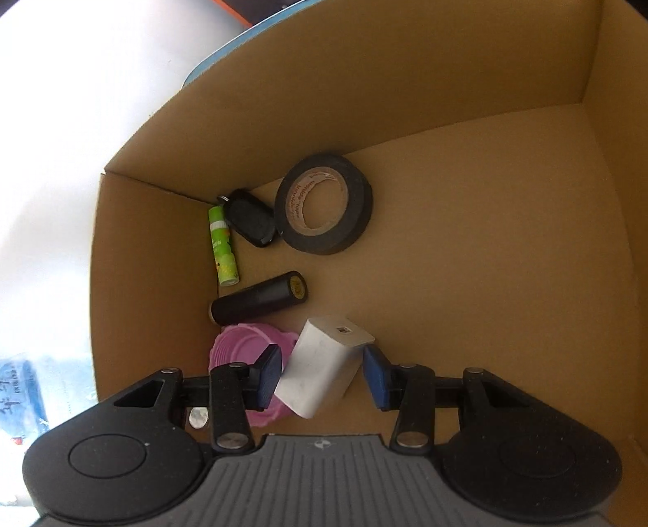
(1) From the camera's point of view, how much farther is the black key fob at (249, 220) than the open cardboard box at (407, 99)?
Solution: 69 millimetres
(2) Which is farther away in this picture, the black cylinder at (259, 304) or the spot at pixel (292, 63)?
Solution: The black cylinder at (259, 304)
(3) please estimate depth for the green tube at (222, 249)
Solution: 206 millimetres
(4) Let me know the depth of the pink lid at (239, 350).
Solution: 180 millimetres
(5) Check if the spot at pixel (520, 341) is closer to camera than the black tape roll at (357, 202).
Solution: Yes
